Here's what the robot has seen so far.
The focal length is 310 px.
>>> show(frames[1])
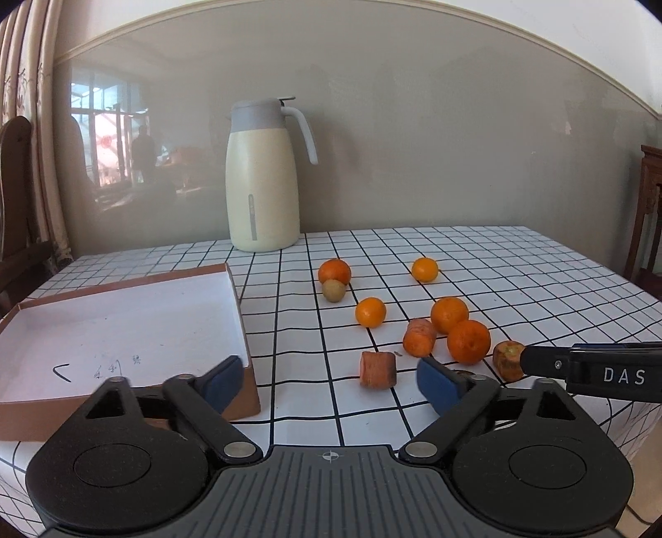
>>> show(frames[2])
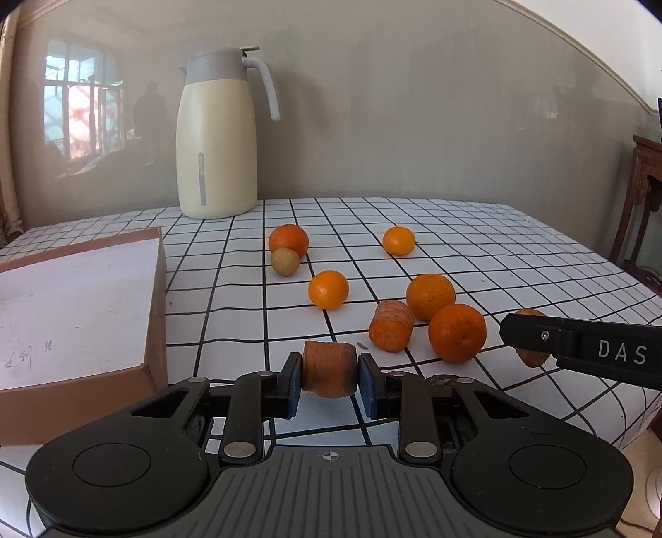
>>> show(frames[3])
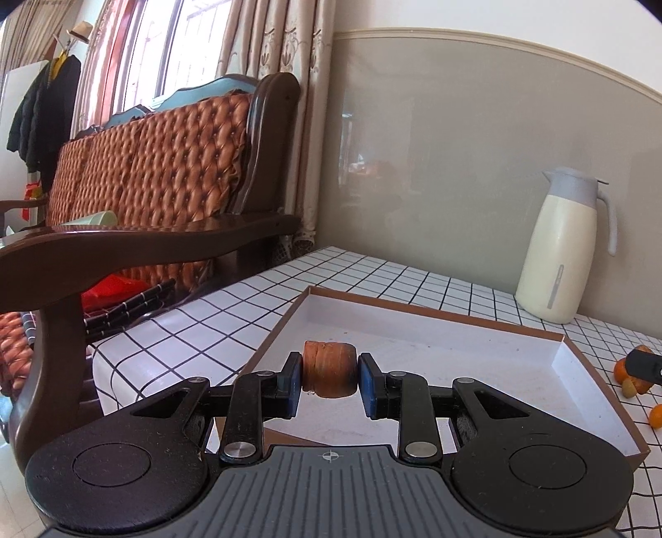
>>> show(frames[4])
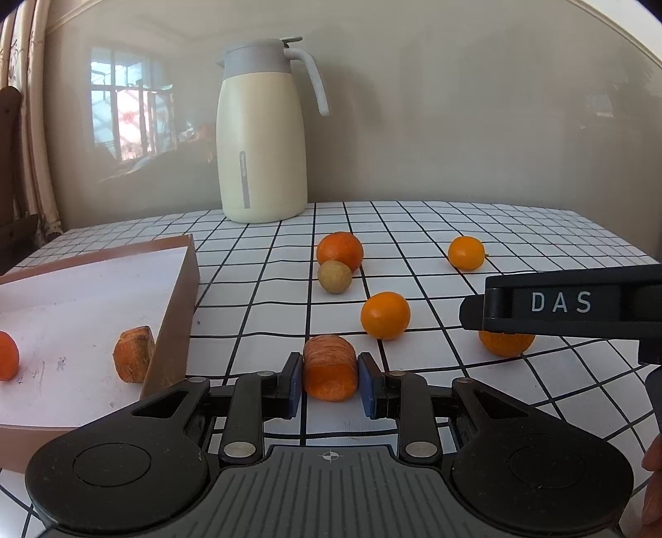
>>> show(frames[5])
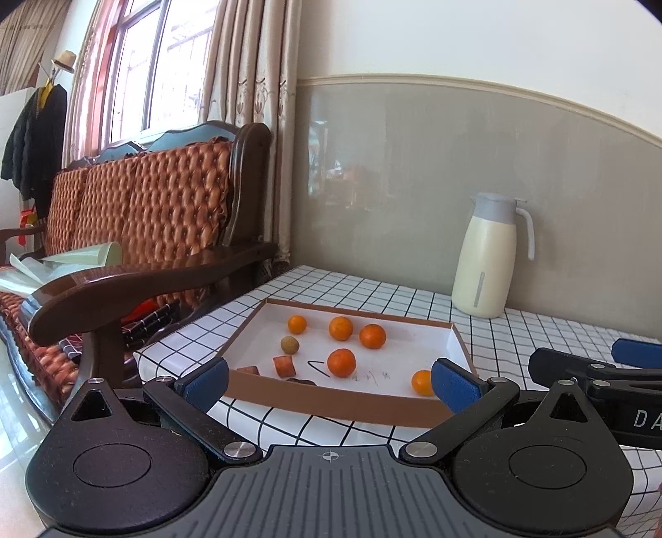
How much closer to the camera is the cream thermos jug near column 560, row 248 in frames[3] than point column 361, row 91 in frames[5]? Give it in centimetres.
30.7 cm.
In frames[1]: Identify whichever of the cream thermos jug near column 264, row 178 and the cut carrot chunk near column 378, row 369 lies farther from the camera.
The cream thermos jug.
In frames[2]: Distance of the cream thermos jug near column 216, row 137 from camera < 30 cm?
No.
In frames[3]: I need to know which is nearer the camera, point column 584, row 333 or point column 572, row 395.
Point column 572, row 395.
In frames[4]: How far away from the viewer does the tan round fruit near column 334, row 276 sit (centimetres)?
24.0 cm.
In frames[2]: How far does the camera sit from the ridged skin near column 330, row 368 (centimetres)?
13.3 cm.
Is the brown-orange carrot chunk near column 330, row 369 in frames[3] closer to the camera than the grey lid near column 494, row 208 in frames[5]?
Yes.
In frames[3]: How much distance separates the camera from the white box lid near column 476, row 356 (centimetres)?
32.4 cm.
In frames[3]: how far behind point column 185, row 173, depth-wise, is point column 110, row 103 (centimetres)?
59.5 cm.
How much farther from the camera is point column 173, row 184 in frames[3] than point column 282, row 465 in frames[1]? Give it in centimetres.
59.0 cm.
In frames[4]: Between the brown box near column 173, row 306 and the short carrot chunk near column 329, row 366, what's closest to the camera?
The short carrot chunk.
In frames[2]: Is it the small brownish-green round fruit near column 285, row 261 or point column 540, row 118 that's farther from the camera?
Point column 540, row 118.
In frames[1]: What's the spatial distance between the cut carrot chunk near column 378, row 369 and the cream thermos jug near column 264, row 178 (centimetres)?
38.5 cm.
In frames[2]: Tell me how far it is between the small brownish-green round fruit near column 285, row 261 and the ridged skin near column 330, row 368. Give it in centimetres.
16.5 cm.
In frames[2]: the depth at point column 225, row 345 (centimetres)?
20.3 cm.
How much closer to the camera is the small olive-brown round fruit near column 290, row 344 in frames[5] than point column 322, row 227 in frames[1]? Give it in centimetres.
21.5 cm.
